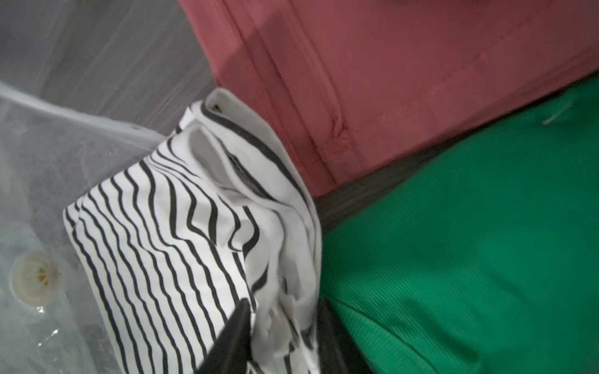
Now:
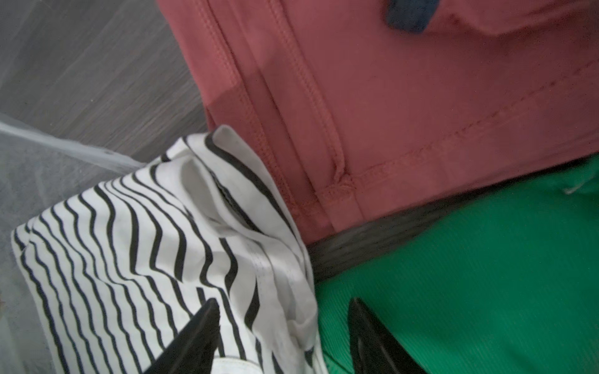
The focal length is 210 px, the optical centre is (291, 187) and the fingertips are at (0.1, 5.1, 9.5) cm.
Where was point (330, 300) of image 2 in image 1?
[335, 245]
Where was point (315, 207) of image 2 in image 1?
[318, 164]
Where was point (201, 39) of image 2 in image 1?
[209, 16]
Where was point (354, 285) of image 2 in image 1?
[356, 230]
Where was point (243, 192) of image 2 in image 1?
[252, 160]
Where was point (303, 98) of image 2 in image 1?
[302, 62]
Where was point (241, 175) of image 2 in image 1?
[245, 141]
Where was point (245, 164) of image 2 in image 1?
[247, 130]
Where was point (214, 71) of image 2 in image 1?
[222, 44]
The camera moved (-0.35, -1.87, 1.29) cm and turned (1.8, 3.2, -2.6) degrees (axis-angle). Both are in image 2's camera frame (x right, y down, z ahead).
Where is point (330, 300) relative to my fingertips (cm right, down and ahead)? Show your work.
Match in image 1: (335, 245)
Lens distortion: small
With the camera's turn undone = (335, 245) rotated by (-1.8, -3.2, 2.6) degrees = (320, 253)
Shift in y = 253 - 300 = -47 px
Pixels from centre = 253 - 187 = 66 px
Depth = (focal length · move down - pixels from centre · move ahead) / shift = (210 · (-1.87) - 66 · 1.29) / (-47) = (-392.7 - 85.14) / (-47) = -477.84 / (-47) = 10.2 cm
Right of the camera ≈ 1.9 cm
Down from the camera ≈ 5.1 cm
From the fingertips = (right, down, depth) - fingertips = (1.9, 5.1, 10.2) - (0.1, 5.1, 9.5) = (1.8, 0.0, 0.7) cm
If I closed now, would that point be between the fingertips? maybe
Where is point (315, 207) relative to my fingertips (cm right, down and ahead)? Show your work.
Match in image 1: (318, 164)
Lens distortion: small
With the camera's turn undone = (318, 164) rotated by (-1.8, -3.2, 2.6) degrees = (307, 172)
Shift in y = 172 - 207 = -35 px
Pixels from centre = 172 - 187 = -15 px
Depth = (focal length · move down - pixels from centre · move ahead) / shift = (210 · (-1.87) - (-15) · 1.29) / (-35) = (-392.7 - (-19.35)) / (-35) = -373.35 / (-35) = 10.7 cm
Right of the camera = (x - centre x) · depth / focal length = (315 - 291) · 10.7 / 210 = 1.2 cm
Down from the camera = (y - centre y) · depth / focal length = (207 - 187) · 10.7 / 210 = 1.0 cm
From the fingertips = (right, down, depth) - fingertips = (1.2, 1.0, 10.7) - (0.1, 5.1, 9.5) = (1.1, -4.1, 1.2) cm
If I closed now, would that point be between the fingertips? no
